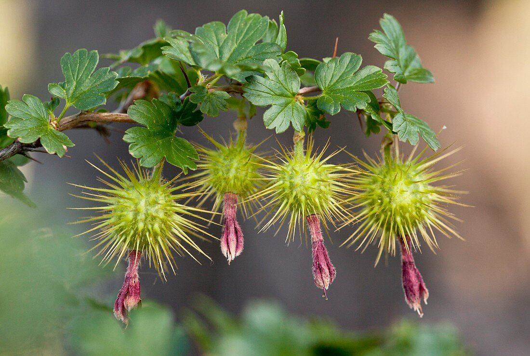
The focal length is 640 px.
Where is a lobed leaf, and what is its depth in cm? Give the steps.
Location: (226, 46)
Edge pixels: (163, 51), (285, 40)
Size in pixels = √((285 − 163)² + (51 − 40)²) = 122 px
True size ≈ 2.0 cm
Depth = focal length × true size / size in pixels = 640 × 2.0 / 122 = 10.5 cm
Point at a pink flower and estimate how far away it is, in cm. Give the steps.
Location: (321, 256)
Edge pixels: (313, 214), (327, 298)
Size in pixels = √((327 − 313)² + (298 − 214)²) = 85 px
True size ≈ 1.4 cm
Depth = focal length × true size / size in pixels = 640 × 1.4 / 85 = 10.5 cm
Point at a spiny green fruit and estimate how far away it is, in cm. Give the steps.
Location: (306, 199)
Edge pixels: (295, 134), (325, 296)
Size in pixels = √((325 − 295)² + (296 − 134)²) = 165 px
True size ≈ 2.8 cm
Depth = focal length × true size / size in pixels = 640 × 2.8 / 165 = 10.9 cm
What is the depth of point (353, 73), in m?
0.11
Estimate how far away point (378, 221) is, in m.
0.11
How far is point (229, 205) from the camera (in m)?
0.11
